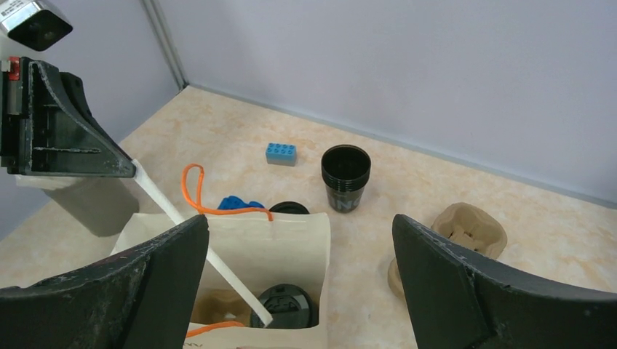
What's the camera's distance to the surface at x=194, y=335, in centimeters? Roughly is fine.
23

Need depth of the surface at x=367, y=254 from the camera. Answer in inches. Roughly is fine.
23

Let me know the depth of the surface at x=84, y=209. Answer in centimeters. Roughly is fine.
57

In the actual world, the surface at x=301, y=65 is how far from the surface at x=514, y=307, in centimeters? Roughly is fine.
75

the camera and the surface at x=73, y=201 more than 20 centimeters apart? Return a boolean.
True

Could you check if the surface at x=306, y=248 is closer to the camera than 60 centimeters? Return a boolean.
True

